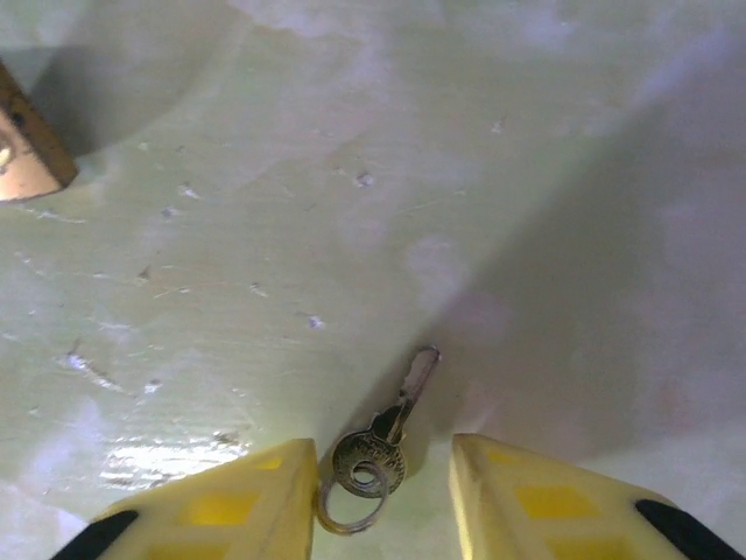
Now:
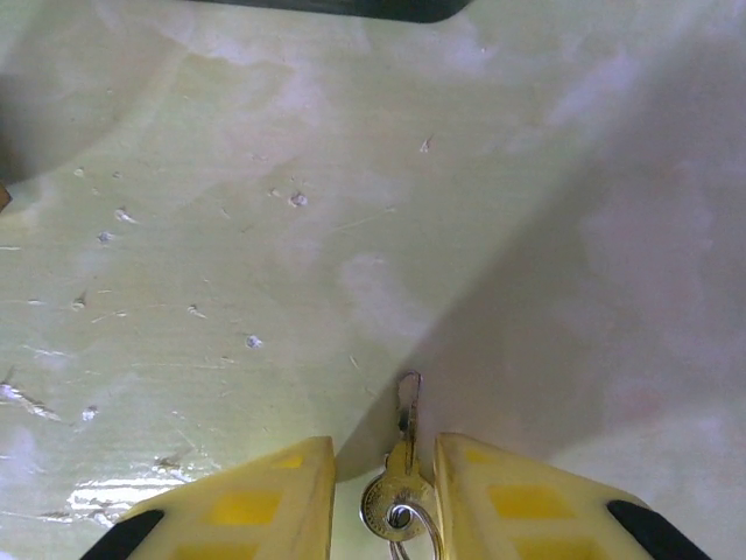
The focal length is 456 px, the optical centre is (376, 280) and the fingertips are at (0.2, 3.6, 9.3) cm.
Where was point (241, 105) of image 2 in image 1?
[308, 79]
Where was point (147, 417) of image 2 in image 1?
[208, 393]
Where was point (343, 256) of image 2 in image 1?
[408, 238]
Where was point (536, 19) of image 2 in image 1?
out of view
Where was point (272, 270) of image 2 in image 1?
[335, 250]
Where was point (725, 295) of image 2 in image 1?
out of view
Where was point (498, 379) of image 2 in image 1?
[563, 372]
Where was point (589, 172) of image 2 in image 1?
[673, 156]
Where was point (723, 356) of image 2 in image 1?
out of view
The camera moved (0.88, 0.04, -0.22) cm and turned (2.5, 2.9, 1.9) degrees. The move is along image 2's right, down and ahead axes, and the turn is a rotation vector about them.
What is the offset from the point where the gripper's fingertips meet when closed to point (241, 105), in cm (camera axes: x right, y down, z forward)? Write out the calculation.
Same point in image 1: (308, 79)
Lens distortion: small
With the camera's turn undone = (308, 79) rotated by (-2.5, -2.9, -1.9) degrees = (279, 103)
Disparity in x = 279 - 241 = 38 px
Pixels from centre = 279 - 376 = -97 px
Depth = (focal length * move right - pixels from centre * move ahead) / disparity = (456 * 0.88 - (-97) * (-0.22)) / 38 = (401.28 - 21.34) / 38 = 379.94 / 38 = 10.0 cm
Right of the camera = (x - centre x) * depth / focal length = (241 - 376) * 10.0 / 456 = -3.0 cm
Down from the camera = (y - centre y) * depth / focal length = (105 - 280) * 10.0 / 456 = -3.8 cm
From the fingertips = (right, down, depth) - fingertips = (-3.0, -3.8, 10.0) - (0.2, 3.6, 9.3) = (-3.2, -7.4, 0.7) cm
Between the fingers? no
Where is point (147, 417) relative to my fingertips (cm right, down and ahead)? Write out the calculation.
Same point in image 1: (208, 393)
Lens distortion: small
With the camera's turn undone = (208, 393) rotated by (-2.5, -2.9, -1.9) degrees = (183, 423)
Disparity in x = 183 - 147 = 36 px
Pixels from centre = 183 - 376 = -193 px
Depth = (focal length * move right - pixels from centre * move ahead) / disparity = (456 * 0.88 - (-193) * (-0.22)) / 36 = (401.28 - 42.46) / 36 = 358.82 / 36 = 10.0 cm
Right of the camera = (x - centre x) * depth / focal length = (147 - 376) * 10.0 / 456 = -5.0 cm
Down from the camera = (y - centre y) * depth / focal length = (417 - 280) * 10.0 / 456 = 3.0 cm
From the fingertips = (right, down, depth) - fingertips = (-5.0, 3.0, 10.0) - (0.2, 3.6, 9.3) = (-5.2, -0.6, 0.7) cm
Between the fingers? no
